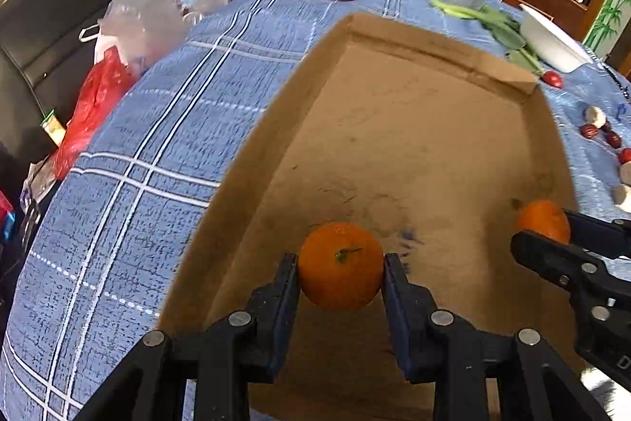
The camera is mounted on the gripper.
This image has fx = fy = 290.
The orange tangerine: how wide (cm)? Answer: Measured across, the orange tangerine comes to 3.2 cm.
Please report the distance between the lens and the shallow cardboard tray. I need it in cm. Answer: The shallow cardboard tray has a depth from the camera of 27.0 cm.
